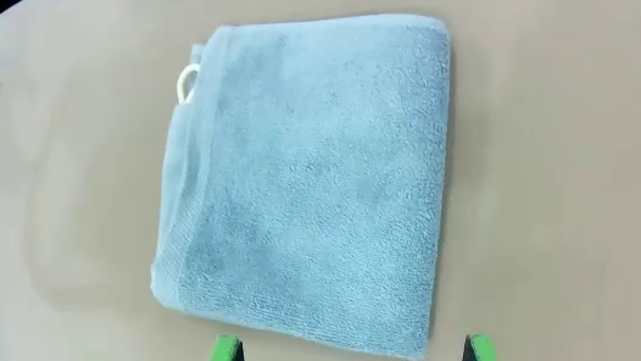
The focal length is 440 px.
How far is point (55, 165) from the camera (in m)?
0.343
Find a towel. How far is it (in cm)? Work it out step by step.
Pixel: (311, 182)
Opposite edges: (287, 334), (321, 21)
Apparent size = sqrt((321 - 287)^2 + (334 - 21)^2) = 315 px
Physical size: about 20.2 cm
Depth = focal length * physical size / apparent size = 440 * 20.2 / 315 = 28.2 cm
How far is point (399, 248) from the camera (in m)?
0.257
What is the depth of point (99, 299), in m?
0.346
